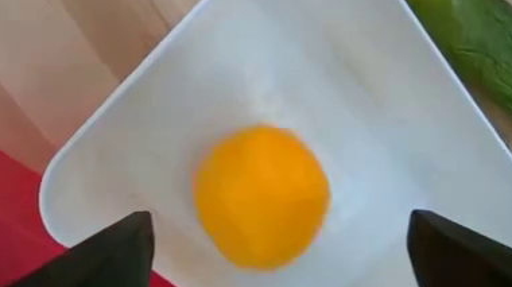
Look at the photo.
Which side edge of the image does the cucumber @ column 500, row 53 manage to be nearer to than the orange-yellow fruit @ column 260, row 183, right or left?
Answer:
right
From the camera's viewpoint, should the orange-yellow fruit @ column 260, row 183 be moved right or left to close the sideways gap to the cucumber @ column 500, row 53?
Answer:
right
